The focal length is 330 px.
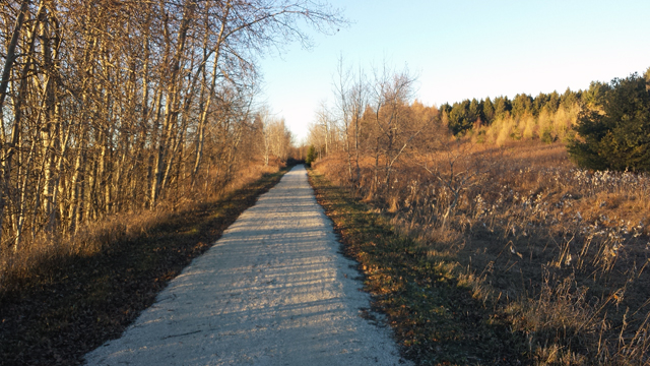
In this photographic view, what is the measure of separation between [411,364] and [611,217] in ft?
37.6

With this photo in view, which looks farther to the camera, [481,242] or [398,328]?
[481,242]

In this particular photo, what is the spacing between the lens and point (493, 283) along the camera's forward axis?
583 cm

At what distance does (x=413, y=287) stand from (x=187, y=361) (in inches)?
133

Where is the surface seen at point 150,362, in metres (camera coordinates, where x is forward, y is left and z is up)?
(3.31, 1.75, -1.80)

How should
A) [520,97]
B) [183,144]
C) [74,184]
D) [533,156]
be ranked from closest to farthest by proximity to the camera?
1. [74,184]
2. [183,144]
3. [533,156]
4. [520,97]

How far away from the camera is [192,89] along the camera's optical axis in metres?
11.4

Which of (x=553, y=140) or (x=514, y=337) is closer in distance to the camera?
(x=514, y=337)

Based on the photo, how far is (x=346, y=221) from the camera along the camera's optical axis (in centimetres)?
1038

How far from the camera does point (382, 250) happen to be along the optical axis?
7.19 metres

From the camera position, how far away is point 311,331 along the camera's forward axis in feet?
12.8

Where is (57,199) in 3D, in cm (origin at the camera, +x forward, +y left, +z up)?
(727, 590, -37)

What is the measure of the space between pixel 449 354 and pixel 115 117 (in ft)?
29.9

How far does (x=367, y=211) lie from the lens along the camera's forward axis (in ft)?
39.0

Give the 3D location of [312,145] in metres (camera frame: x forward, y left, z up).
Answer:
(69.81, 2.69, 7.85)

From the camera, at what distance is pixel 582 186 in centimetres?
1431

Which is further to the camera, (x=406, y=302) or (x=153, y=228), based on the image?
(x=153, y=228)

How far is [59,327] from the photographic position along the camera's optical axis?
152 inches

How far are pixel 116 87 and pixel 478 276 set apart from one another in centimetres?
859

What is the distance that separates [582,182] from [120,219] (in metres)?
17.6

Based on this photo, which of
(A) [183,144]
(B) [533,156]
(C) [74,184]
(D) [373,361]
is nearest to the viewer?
(D) [373,361]

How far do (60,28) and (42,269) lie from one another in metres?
4.41

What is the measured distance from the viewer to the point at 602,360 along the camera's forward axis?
344 centimetres
